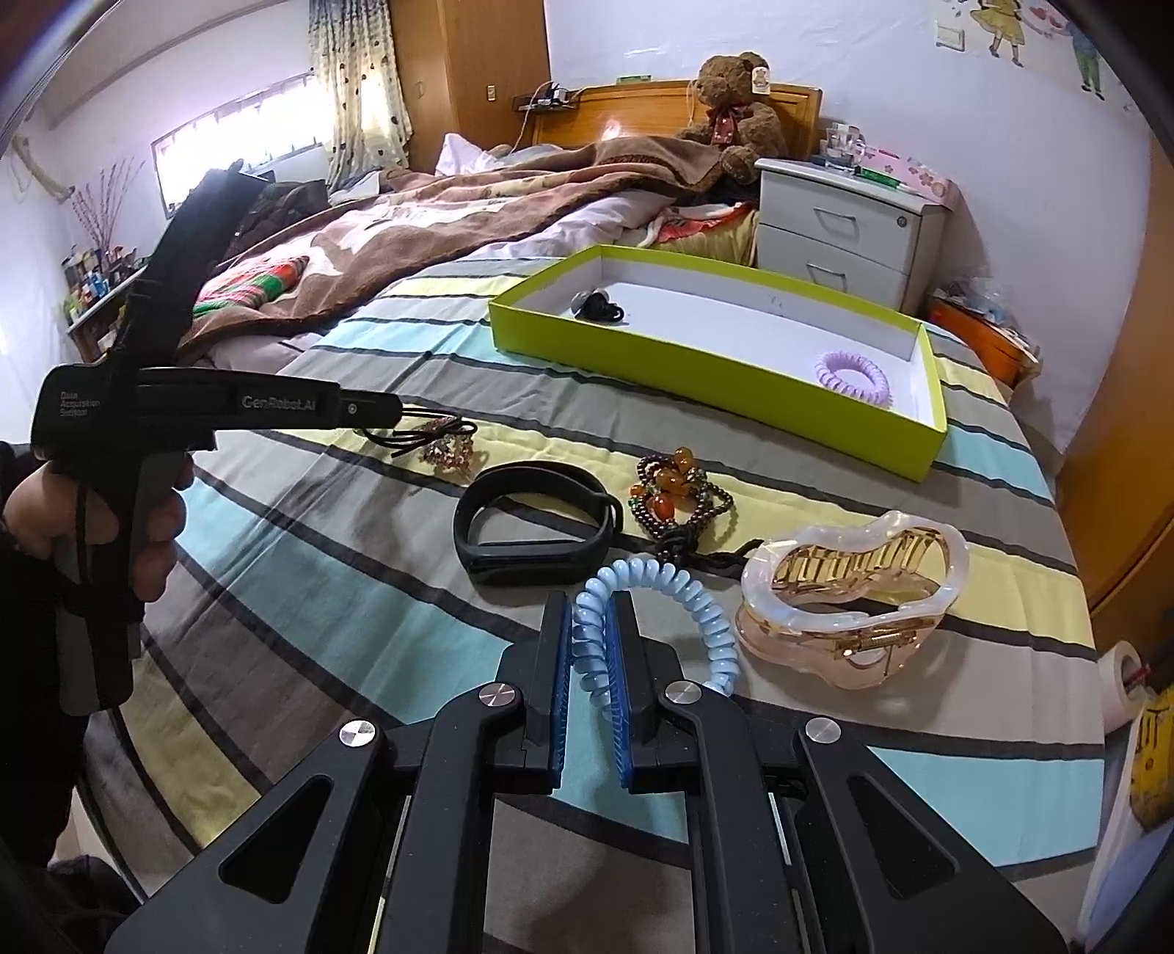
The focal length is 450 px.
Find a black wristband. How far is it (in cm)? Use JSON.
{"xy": [527, 561], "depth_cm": 15.9}
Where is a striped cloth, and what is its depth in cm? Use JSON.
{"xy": [320, 597], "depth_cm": 16.5}
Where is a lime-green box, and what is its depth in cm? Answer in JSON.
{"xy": [723, 336], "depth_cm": 28.6}
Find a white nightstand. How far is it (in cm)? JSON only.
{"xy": [858, 236], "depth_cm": 71.3}
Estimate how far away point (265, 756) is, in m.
0.12
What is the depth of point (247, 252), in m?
1.23
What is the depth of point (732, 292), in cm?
32.1
